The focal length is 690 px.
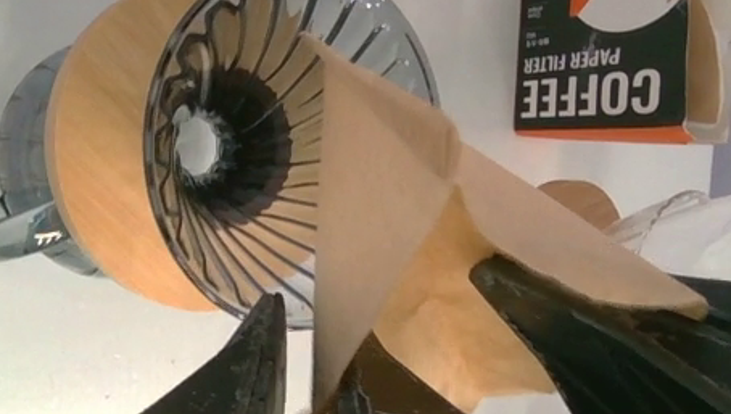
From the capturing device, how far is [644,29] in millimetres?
447

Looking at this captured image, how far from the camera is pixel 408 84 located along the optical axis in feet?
0.78

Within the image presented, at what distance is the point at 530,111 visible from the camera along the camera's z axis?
0.52 metres

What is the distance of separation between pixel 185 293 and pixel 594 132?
331mm

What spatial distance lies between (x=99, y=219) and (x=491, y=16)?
36.4 centimetres

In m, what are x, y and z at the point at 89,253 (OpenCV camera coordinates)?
(-0.091, 0.015, 0.221)

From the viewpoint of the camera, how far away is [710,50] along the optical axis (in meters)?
0.43

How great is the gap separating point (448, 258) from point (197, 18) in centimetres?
9.0

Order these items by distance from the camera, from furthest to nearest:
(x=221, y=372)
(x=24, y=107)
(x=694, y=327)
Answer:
(x=24, y=107), (x=694, y=327), (x=221, y=372)

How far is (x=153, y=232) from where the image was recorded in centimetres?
23.3

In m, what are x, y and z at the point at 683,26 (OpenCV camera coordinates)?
(0.187, -0.107, 0.426)

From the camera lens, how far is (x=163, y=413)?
8.2 cm

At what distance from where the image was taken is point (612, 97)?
0.46 metres

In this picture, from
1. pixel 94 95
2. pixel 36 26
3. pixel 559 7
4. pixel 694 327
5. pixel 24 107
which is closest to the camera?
pixel 694 327

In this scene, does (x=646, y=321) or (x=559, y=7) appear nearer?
(x=646, y=321)

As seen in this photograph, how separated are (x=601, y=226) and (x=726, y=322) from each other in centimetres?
21.2

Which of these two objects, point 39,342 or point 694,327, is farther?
point 39,342

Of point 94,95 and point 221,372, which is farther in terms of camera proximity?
point 94,95

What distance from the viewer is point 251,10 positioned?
202 millimetres

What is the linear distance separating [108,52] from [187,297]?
0.09 metres

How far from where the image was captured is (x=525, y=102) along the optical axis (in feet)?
1.72

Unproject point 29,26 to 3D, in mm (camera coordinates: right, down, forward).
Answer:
(-150, -80, 298)

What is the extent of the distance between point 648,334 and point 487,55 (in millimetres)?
392
